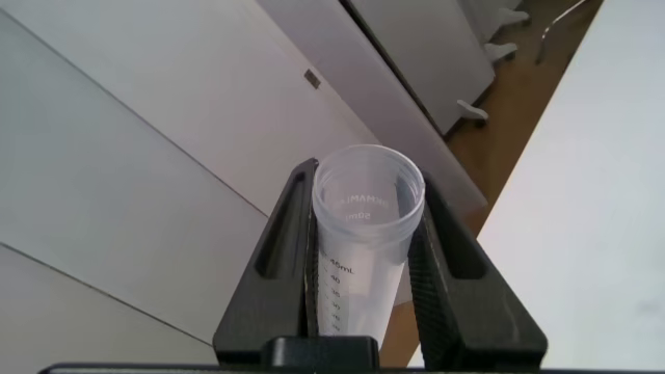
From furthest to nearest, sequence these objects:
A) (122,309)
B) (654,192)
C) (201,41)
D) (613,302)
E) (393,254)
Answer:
1. (122,309)
2. (201,41)
3. (654,192)
4. (613,302)
5. (393,254)

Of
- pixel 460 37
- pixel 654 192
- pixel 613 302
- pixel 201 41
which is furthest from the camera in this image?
pixel 460 37

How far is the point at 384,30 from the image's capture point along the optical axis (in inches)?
55.32

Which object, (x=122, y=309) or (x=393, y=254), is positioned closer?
(x=393, y=254)

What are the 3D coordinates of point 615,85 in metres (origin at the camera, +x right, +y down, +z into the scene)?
(0.367, -0.127, 0.421)

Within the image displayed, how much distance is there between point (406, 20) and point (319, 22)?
672 mm

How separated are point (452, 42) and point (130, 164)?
1.417 m

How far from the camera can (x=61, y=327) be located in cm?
76.4

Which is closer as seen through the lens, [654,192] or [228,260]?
[654,192]

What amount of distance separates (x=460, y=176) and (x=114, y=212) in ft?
3.653

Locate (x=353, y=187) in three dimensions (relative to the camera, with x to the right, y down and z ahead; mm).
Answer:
(9, 1, 111)

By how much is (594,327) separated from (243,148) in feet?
2.591

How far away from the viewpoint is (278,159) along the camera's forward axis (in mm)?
909

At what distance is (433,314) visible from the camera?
8.0 cm

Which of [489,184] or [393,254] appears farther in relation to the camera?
[489,184]

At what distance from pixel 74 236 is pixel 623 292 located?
0.982 meters

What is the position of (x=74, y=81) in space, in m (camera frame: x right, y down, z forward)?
(-0.586, -0.243, 0.774)

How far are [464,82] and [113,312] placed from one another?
1658 mm

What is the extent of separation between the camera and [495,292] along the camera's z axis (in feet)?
0.243

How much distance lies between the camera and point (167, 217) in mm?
891

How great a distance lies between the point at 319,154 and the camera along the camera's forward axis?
34.98 inches

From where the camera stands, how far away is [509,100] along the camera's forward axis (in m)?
1.580

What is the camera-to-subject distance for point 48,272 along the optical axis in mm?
753
